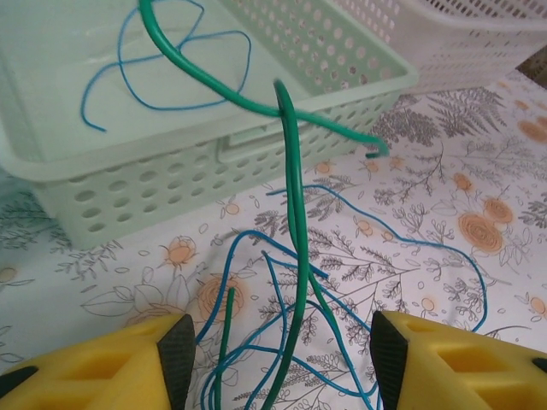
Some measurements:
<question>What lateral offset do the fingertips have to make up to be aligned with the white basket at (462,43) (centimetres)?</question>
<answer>16.8 centimetres to the right to line up with the white basket at (462,43).</answer>
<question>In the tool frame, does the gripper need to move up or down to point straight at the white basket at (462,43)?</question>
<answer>To aim directly at the white basket at (462,43), the end effector must shift, in its own frame, up.</answer>
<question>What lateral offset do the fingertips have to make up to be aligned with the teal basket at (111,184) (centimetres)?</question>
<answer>8.0 centimetres to the left to line up with the teal basket at (111,184).</answer>
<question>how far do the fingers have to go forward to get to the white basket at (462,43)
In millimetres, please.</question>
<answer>Roughly 268 millimetres.</answer>
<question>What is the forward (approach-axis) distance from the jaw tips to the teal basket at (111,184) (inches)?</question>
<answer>3.0 inches forward.</answer>
